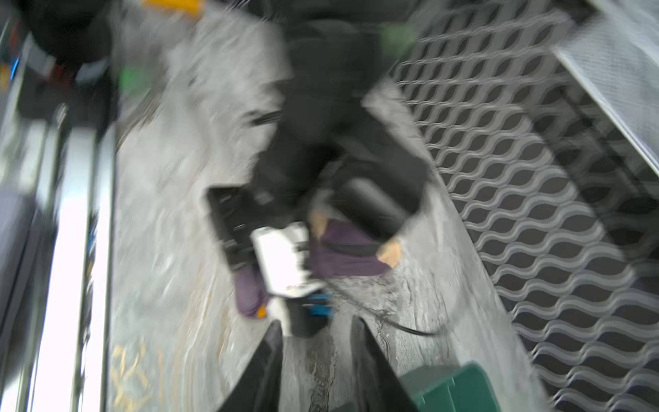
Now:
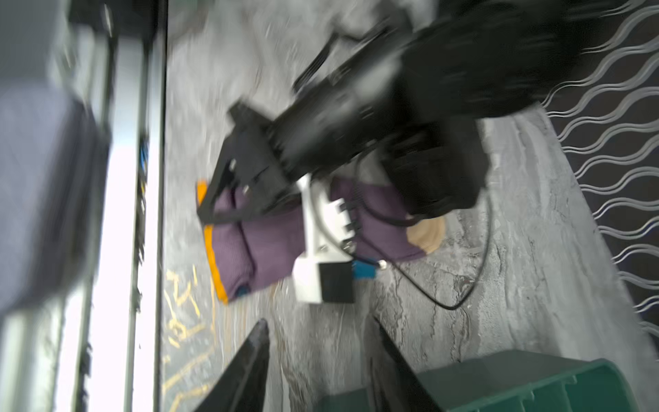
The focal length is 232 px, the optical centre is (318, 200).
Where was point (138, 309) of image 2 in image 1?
[81, 391]
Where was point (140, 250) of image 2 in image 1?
[85, 332]
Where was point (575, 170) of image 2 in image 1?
[460, 212]
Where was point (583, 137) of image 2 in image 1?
[462, 188]
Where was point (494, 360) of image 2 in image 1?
[407, 378]
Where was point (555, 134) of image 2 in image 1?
[444, 186]
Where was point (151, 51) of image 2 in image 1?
[103, 138]
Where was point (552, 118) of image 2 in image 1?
[442, 174]
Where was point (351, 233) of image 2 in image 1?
moved
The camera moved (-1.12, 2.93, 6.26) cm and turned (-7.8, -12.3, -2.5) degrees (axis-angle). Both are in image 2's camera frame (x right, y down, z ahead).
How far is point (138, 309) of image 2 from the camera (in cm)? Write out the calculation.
Same point in image 1: (81, 391)
Lens distortion: small, but non-square pixels can throw off triangulation
Depth by eye: about 18.2 cm
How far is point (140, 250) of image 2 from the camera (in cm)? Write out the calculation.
Same point in image 1: (85, 332)
Lens distortion: small, but non-square pixels can throw off triangulation
Depth by eye: about 19.2 cm
